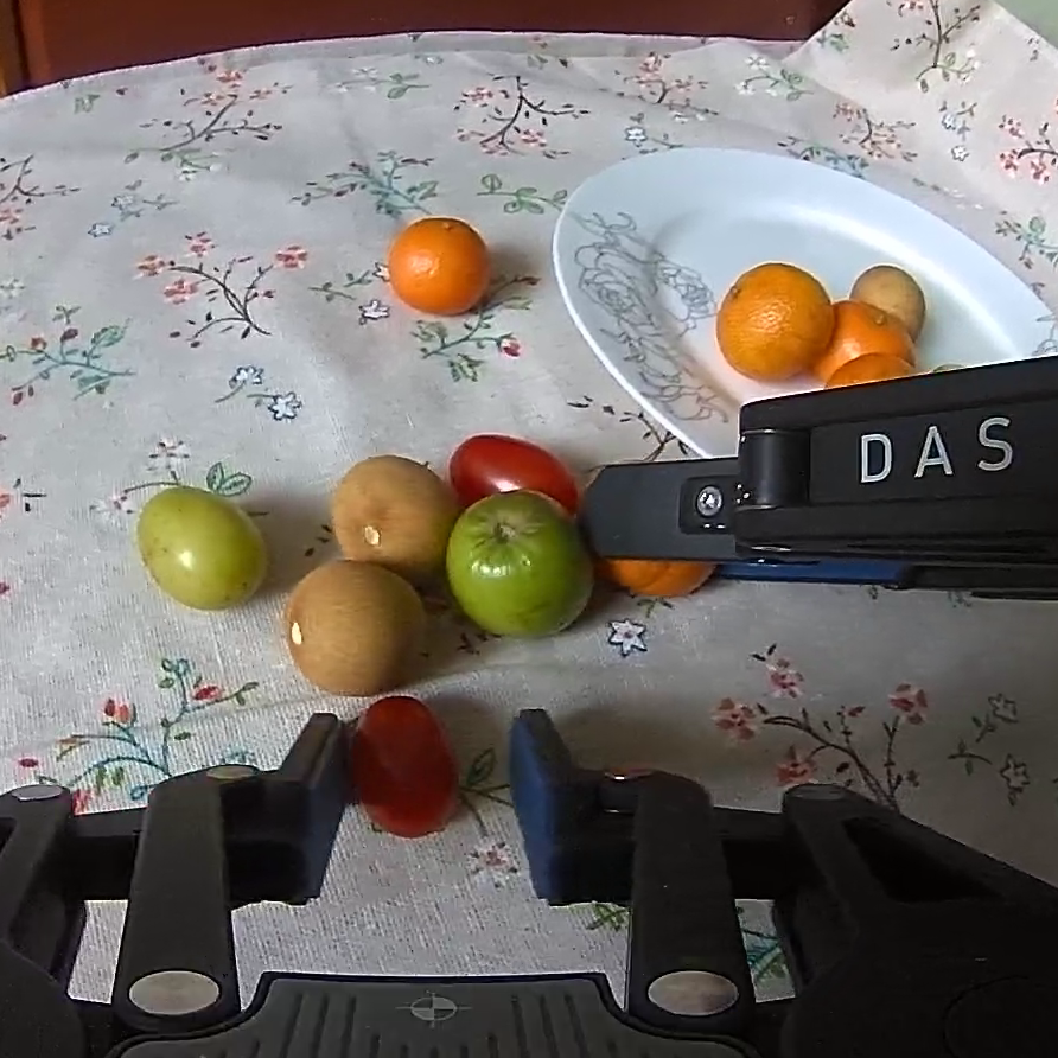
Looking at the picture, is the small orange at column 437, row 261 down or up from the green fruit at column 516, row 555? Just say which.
up
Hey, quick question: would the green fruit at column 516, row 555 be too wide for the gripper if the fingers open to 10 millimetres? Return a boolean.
true
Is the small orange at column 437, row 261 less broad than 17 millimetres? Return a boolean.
false
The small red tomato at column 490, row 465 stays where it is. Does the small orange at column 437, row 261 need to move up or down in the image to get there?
down
